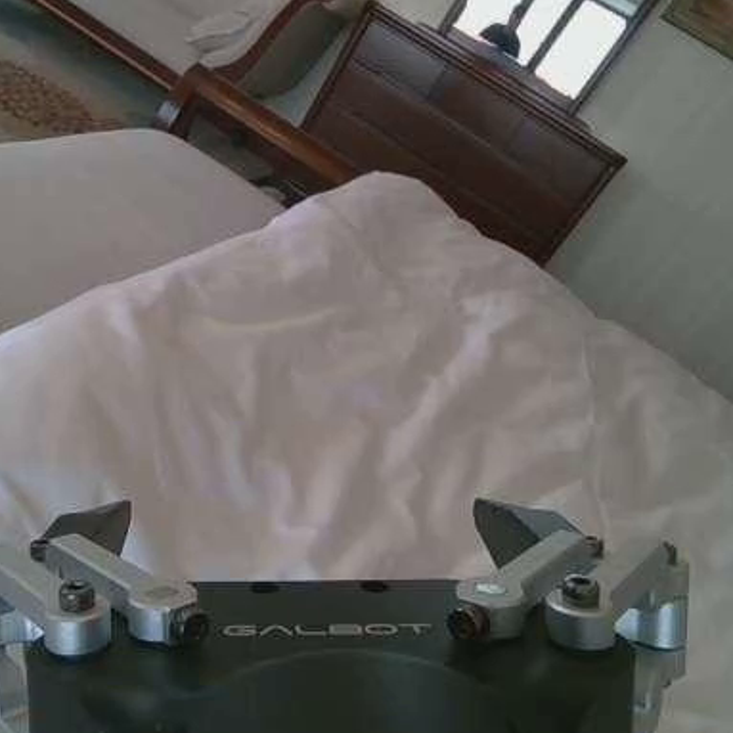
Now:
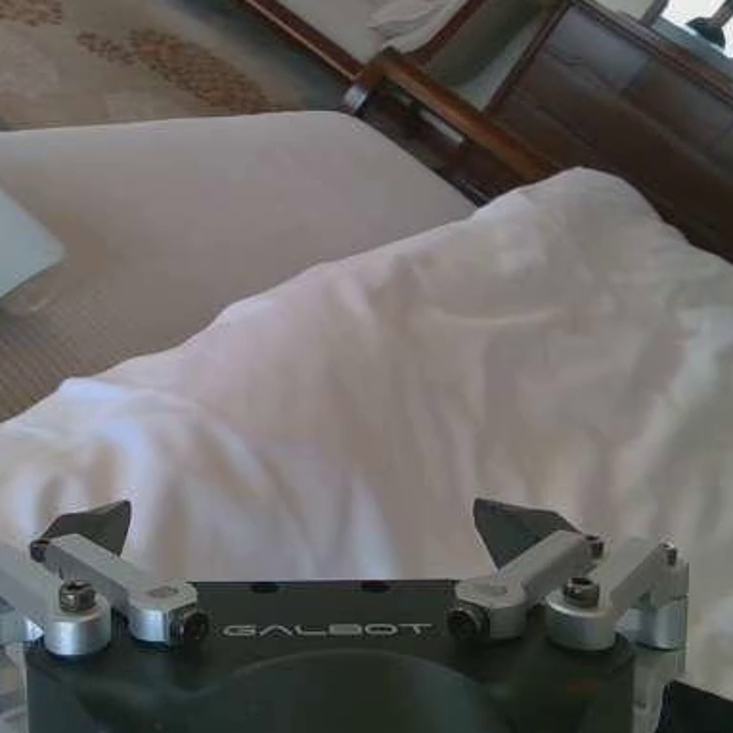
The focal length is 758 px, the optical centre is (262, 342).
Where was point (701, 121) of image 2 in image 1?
[496, 121]
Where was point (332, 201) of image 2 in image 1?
[142, 218]
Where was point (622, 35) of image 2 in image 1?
[422, 44]
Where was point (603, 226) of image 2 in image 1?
[397, 226]
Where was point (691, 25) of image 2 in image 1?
[485, 33]
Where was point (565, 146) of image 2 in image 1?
[381, 149]
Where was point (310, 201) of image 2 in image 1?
[120, 220]
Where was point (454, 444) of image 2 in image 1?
[220, 444]
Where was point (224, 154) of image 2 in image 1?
[28, 178]
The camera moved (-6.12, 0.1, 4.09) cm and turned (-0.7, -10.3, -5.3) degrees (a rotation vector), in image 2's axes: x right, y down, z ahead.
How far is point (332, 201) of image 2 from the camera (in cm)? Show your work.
Same point in image 1: (142, 218)
Lens distortion: small
Without the rotation = (142, 218) rotated by (0.7, 10.3, 5.3) degrees = (291, 206)
Shift in x = 291 - 332 = -41 px
Pixels from centre = 291 - 262 = 29 px
Depth = (focal length * move right - pixels from centre * move ahead) / shift = (758 * (-6.12) - 29 * 4.09) / (-41) = (-4638.96 - 118.61) / (-41) = -4757.57 / (-41) = 116.0 cm
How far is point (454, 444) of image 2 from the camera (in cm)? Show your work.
Same point in image 1: (220, 444)
Lens distortion: small
Without the rotation = (220, 444) rotated by (0.7, 10.3, 5.3) degrees = (348, 437)
Shift in x = 348 - 454 = -106 px
Pixels from centre = 348 - 262 = 86 px
Depth = (focal length * move right - pixels from centre * move ahead) / shift = (758 * (-6.12) - 86 * 4.09) / (-106) = (-4638.96 - 351.74) / (-106) = -4990.7 / (-106) = 47.1 cm
